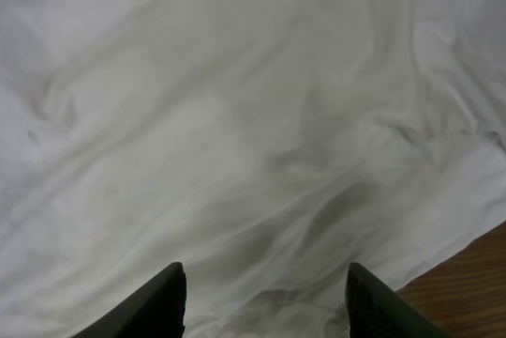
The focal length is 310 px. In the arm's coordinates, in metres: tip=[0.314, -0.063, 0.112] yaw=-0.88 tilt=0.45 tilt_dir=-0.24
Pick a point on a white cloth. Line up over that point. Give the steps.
White cloth: pixel (264, 141)
Going straight down, the gripper lands at: (202, 185)
Offset right in the picture ~ 0.045 m
Offset up in the picture ~ 0.029 m
Picture right, in the arm's axes = (cos(yaw), sin(yaw)) = (cos(-0.88), sin(-0.88)) = (0.637, -0.771)
Picture up, in the arm's axes = (-sin(yaw), cos(yaw)) = (0.771, 0.637)
Move = offset right * picture right + offset up * picture up = 0.045 * (0.637, -0.771) + 0.029 * (0.771, 0.637) = (0.051, -0.016) m
Target = tip + move = (0.314, -0.063) + (0.051, -0.016) = (0.365, -0.079) m
Distance to move = sqrt(0.051**2 + (-0.016)**2) = 0.053 m
Lined up before the move (within 0.02 m)? 0.053 >= 0.02, so no
